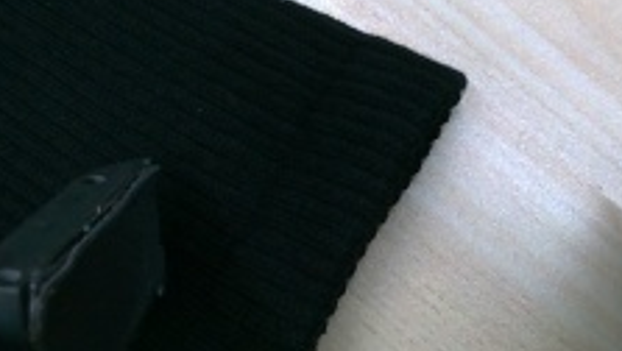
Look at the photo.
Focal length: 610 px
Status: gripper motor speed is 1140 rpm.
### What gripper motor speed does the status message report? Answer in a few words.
1140 rpm

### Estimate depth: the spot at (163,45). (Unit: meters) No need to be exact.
Its depth is about 0.10 metres.

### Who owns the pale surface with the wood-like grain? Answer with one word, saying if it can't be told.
Unknown

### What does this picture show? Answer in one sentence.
A black ribbed knit fabric lies on a pale wood-grained surface, with a dark, scuffed gripper finger at the lower left.

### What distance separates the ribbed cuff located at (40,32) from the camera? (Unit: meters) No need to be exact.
That's 0.11 metres.

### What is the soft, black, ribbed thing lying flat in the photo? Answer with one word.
Fabric

